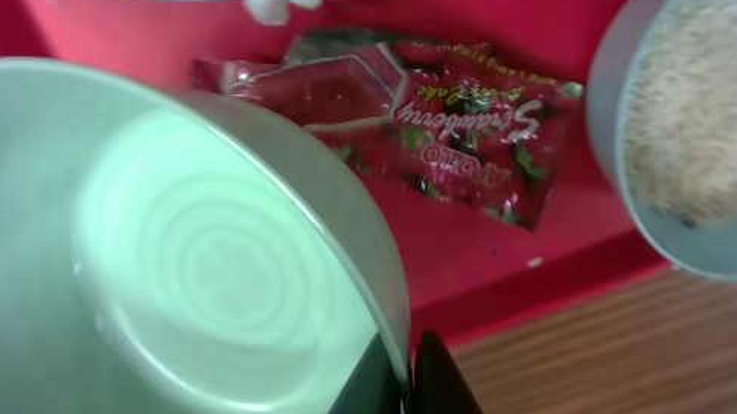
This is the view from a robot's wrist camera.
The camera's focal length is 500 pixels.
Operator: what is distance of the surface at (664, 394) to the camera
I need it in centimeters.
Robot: 24.7cm
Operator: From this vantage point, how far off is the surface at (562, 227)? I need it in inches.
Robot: 8.0in
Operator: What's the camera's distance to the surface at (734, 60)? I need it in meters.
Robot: 0.163m
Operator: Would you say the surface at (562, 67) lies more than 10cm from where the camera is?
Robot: yes
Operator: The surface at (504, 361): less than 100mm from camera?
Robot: no
